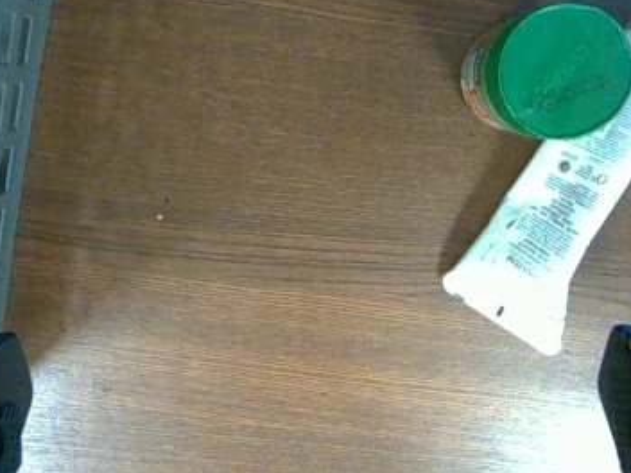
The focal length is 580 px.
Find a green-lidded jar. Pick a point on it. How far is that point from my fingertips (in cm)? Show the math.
Where the fingertips would meet: pixel (314, 363), depth ≈ 9.5 cm
Green-lidded jar: pixel (551, 67), depth ≈ 27.7 cm
Ahead = object depth − fingertip depth = 27.7 − 9.5 = 18.2 cm
Right of the fingertips ≈ 11.1 cm
Down from the fingertips ≈ -7.7 cm
Distance = √(ahead² + right² + down²) = √(18.2² + 11.1² + (-7.7)²) = 22.7 cm
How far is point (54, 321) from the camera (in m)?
0.382
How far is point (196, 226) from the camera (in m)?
0.374
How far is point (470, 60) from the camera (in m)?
0.338
